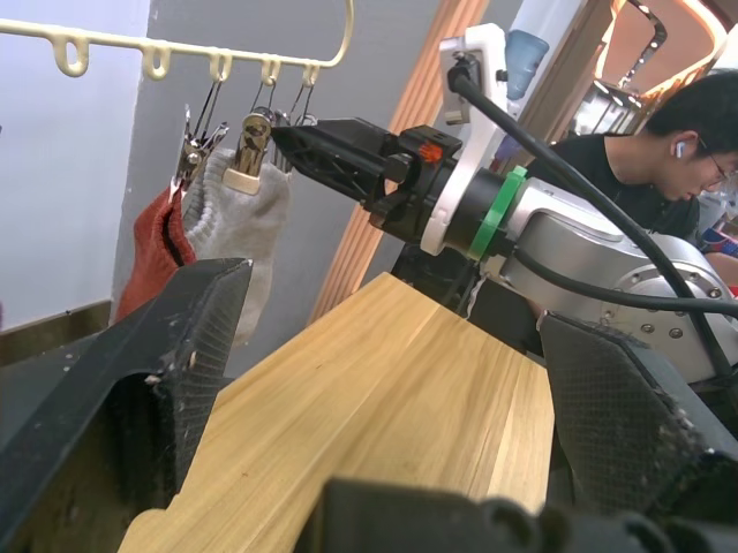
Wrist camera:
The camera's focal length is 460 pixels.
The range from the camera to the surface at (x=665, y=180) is 0.885 metres.
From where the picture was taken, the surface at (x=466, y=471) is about 0.445 metres away.
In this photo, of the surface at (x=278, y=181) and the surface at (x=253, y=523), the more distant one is the surface at (x=253, y=523).
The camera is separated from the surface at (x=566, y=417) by 0.093 metres.
